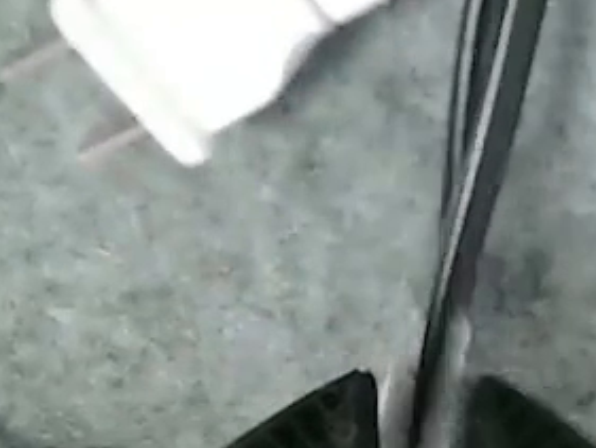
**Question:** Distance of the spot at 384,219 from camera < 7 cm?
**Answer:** No

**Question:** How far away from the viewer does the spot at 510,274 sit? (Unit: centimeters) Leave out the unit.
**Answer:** 12.7

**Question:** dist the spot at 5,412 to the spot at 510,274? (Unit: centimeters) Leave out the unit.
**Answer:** 8.8

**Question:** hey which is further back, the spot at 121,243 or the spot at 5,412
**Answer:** spot at 5,412

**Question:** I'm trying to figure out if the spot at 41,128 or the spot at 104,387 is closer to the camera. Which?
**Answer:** spot at 41,128

